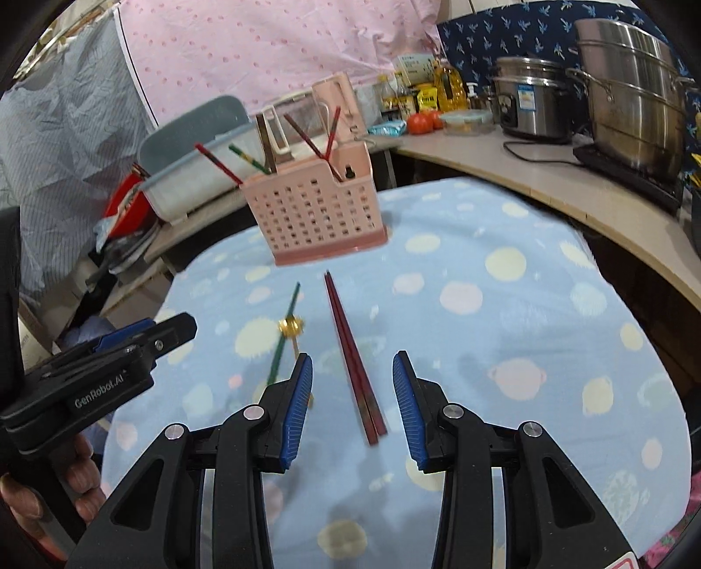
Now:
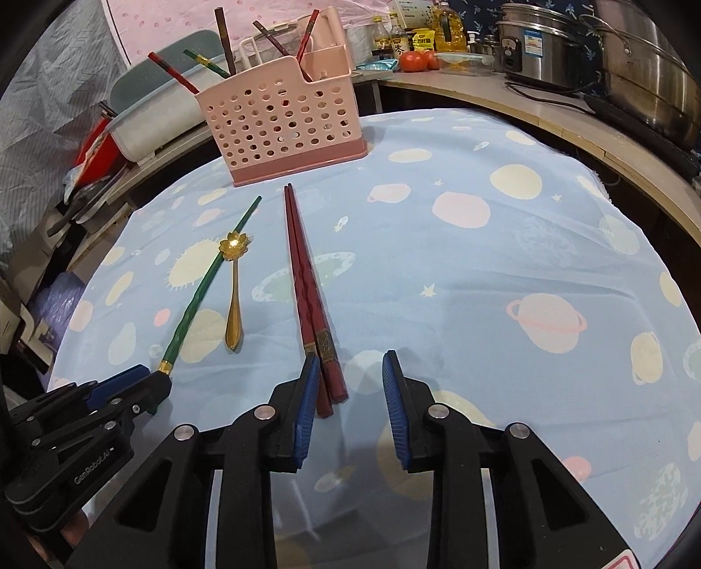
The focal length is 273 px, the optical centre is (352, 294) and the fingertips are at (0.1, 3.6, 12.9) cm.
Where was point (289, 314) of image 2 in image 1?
[345, 384]
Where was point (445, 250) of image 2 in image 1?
[448, 333]
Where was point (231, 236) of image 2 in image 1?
[290, 319]
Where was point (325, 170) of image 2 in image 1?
[355, 258]
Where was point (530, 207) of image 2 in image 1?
[514, 288]
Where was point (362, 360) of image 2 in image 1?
[396, 411]
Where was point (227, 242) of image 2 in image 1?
[286, 324]
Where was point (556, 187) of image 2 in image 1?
[537, 265]
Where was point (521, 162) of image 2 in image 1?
[511, 245]
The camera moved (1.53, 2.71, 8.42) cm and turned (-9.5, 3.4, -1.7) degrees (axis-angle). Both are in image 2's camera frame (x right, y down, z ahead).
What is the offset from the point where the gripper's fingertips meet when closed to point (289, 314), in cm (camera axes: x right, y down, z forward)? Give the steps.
In image 1: (345, 384)
Lens distortion: small
Without the rotation = (345, 384) rotated by (9.5, -3.4, 1.7) degrees = (327, 336)
Disparity in x = 327 - 289 = 38 px
Pixels from centre = 327 - 352 = -25 px
Depth = (focal length * move right - pixels from centre * move ahead) / disparity = (273 * 1.53 - (-25) * 8.42) / 38 = (417.69 - (-210.5)) / 38 = 628.19 / 38 = 16.5 cm
Right of the camera = (x - centre x) * depth / focal length = (289 - 352) * 16.5 / 273 = -3.8 cm
Down from the camera = (y - centre y) * depth / focal length = (314 - 294) * 16.5 / 273 = 1.2 cm
Offset = (right, down, depth) - fingertips = (-3.8, 1.2, 16.5) - (0.1, 3.6, 12.9) = (-3.9, -2.4, 3.6) cm
Between the fingers? no
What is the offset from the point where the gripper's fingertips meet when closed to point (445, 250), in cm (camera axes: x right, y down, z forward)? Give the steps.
In image 1: (448, 333)
Lens distortion: too large to triangulate
Depth by eye ≈ 17.1 cm
Right of the camera ≈ 6.1 cm
Down from the camera ≈ -2.9 cm
Offset = (right, down, depth) - fingertips = (6.1, -2.9, 17.1) - (0.1, 3.6, 12.9) = (6.0, -6.5, 4.2) cm
Between the fingers? no
